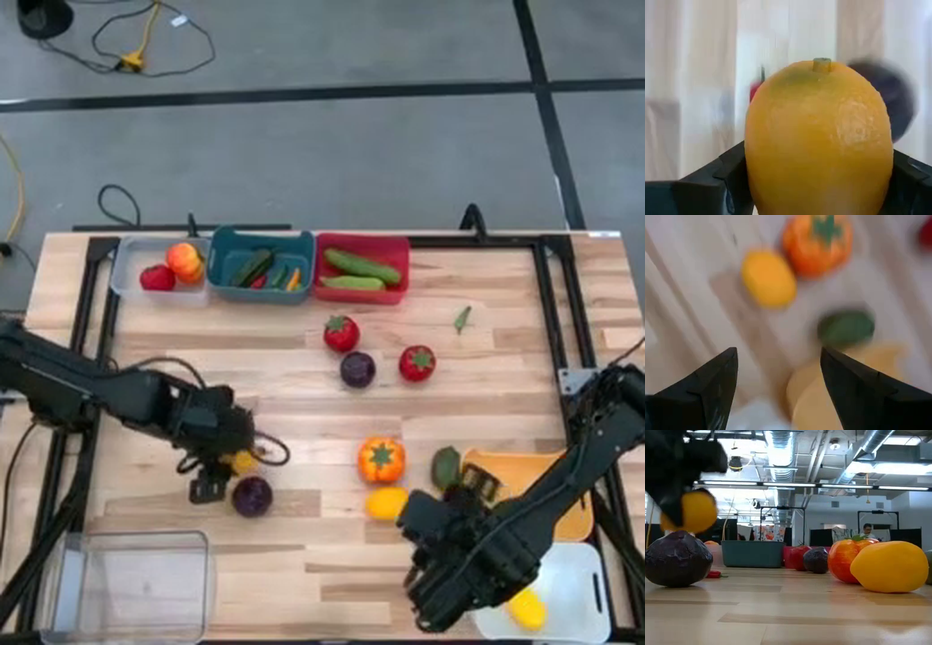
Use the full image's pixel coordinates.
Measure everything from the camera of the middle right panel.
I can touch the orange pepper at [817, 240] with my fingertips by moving 5 centimetres right, 6 centimetres up and 12 centimetres forward.
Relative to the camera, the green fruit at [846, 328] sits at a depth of 23 centimetres.
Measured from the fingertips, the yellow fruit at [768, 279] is 12 centimetres away.
